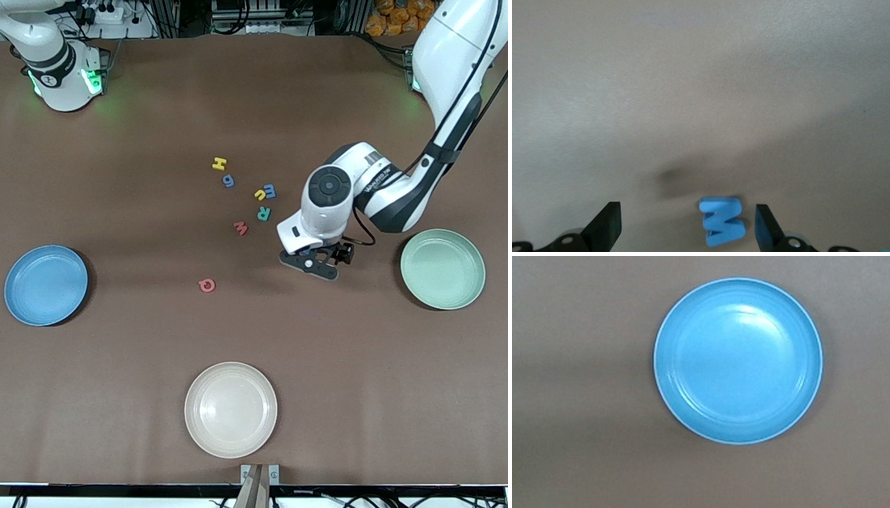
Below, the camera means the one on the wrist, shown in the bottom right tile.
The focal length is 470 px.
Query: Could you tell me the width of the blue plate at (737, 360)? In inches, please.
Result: Maybe 7.8 in.
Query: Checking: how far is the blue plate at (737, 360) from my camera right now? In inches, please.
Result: Maybe 22.2 in.
